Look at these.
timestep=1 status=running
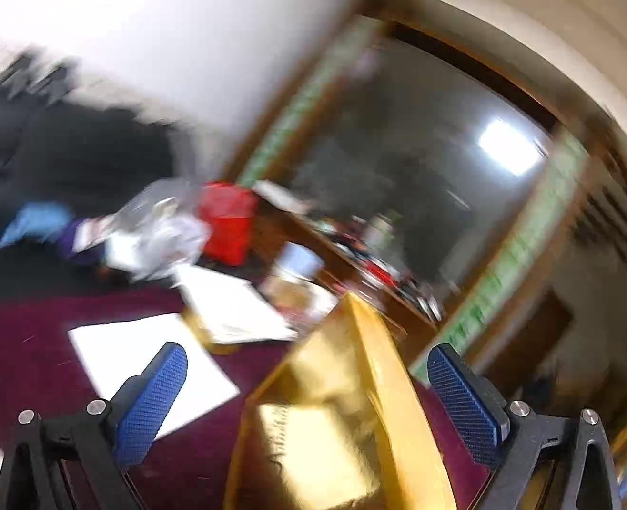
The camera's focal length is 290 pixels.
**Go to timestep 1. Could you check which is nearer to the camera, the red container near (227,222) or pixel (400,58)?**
the red container near (227,222)

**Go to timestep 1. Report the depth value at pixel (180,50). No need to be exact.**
about 1.0 m

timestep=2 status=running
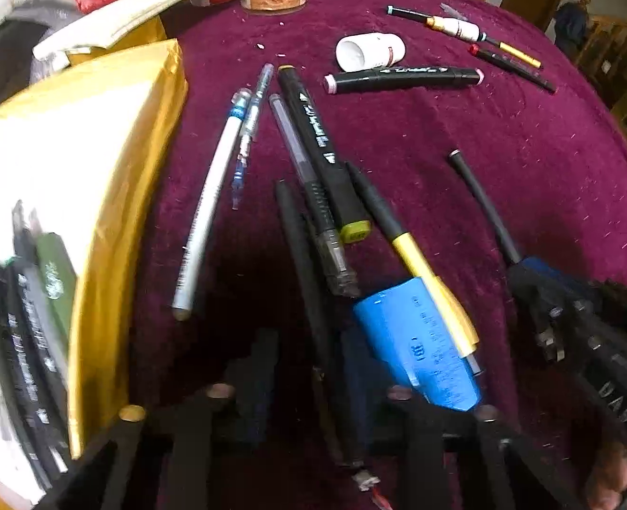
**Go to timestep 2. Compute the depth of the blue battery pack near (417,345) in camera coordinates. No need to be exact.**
about 0.1 m

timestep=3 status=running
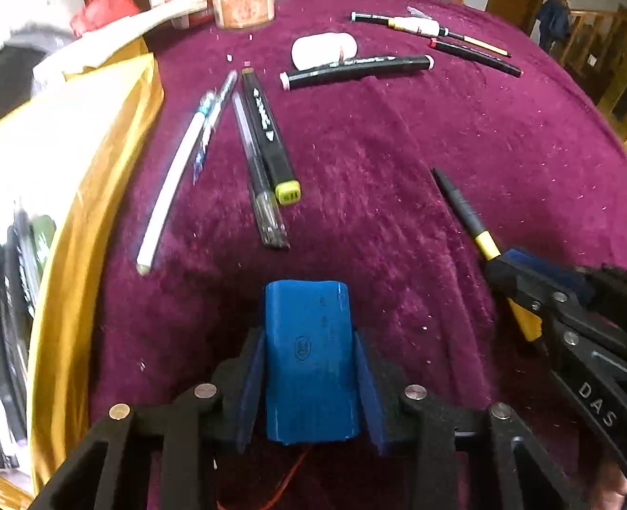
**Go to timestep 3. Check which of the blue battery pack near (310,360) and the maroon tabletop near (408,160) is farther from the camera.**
the maroon tabletop

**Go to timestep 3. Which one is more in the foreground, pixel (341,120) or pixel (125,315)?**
pixel (125,315)

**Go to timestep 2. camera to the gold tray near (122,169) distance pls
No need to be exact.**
about 0.1 m

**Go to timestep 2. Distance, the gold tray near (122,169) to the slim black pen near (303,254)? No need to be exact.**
about 0.1 m

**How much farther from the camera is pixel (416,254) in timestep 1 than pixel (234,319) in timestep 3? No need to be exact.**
1.4 m

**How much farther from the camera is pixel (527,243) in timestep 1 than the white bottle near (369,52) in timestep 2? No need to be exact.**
1.1 m

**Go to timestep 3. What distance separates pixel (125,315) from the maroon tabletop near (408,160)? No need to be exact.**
about 0.2 m

